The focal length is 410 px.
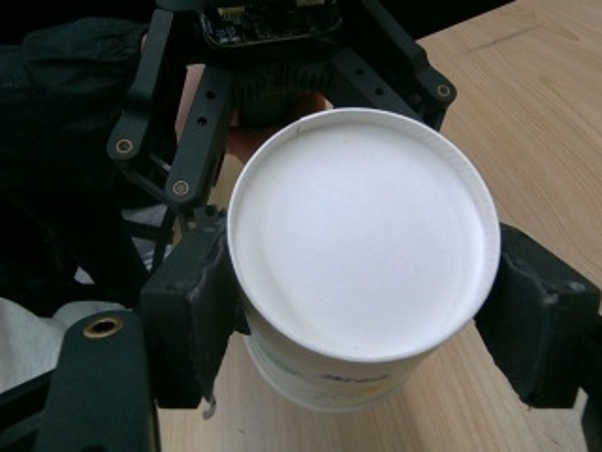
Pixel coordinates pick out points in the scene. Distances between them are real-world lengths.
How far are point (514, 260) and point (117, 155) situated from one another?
11.8 cm

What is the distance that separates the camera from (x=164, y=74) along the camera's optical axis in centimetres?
14.5

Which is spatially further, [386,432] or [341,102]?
[386,432]

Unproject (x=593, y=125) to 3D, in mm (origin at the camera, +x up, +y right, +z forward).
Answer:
(72, 209, 281)

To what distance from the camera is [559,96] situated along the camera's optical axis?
1.032 ft

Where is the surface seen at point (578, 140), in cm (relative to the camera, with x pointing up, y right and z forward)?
(6.0, 19.5, 27.8)

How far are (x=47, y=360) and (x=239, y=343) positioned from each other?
138mm

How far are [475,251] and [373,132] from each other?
33 millimetres

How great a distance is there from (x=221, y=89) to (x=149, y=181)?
0.041 metres

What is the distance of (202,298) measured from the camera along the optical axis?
2.83 inches

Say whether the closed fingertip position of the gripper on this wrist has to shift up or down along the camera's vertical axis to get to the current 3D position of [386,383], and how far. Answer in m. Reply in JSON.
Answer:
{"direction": "down", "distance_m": 0.027}

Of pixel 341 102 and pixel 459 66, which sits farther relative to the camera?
pixel 459 66

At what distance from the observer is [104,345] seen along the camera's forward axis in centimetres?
6.5

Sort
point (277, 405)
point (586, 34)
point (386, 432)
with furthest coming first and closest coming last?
point (586, 34)
point (277, 405)
point (386, 432)

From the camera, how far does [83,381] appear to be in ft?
0.191

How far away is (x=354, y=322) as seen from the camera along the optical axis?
0.254 feet

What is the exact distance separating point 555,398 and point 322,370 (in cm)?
4.3

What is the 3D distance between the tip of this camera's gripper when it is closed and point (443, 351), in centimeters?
13.1

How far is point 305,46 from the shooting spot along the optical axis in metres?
0.150

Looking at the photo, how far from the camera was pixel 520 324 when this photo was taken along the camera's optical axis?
76 mm

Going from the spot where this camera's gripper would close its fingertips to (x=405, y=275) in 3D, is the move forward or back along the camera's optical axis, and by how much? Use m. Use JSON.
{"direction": "back", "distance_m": 0.032}

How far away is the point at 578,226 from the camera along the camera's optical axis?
0.232 m

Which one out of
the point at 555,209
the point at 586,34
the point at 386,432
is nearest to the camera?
the point at 386,432

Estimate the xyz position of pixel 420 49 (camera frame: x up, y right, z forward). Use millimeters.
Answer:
(66, 45, 151)

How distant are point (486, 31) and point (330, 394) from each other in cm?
45.6

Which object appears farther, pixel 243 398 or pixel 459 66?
pixel 459 66

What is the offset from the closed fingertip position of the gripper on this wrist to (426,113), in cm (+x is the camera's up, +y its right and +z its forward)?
(4.9, 3.4, 4.2)
